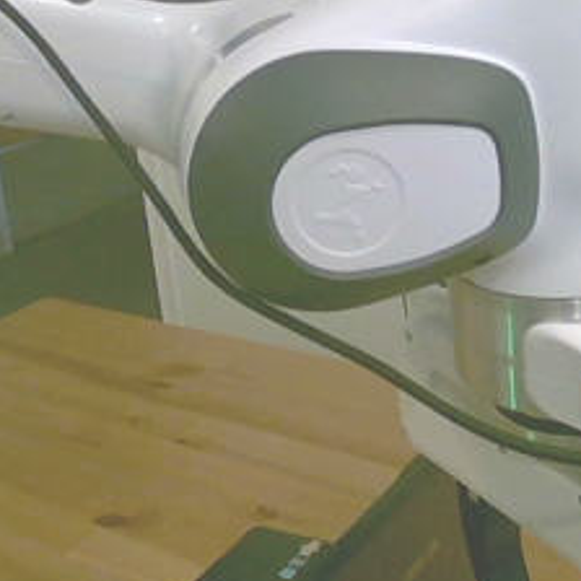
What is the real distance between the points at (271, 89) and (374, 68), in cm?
3.1
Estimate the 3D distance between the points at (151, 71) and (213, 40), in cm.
4.9
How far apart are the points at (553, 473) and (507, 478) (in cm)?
3.2
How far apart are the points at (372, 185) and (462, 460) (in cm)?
19.3
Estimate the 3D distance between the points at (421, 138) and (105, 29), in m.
0.159
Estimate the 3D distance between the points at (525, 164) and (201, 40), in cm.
14.0
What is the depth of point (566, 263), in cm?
33.5
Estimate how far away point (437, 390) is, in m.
0.451
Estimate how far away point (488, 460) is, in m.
0.425
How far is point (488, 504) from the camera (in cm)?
44.7
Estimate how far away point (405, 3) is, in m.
0.315
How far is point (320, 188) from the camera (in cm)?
30.5
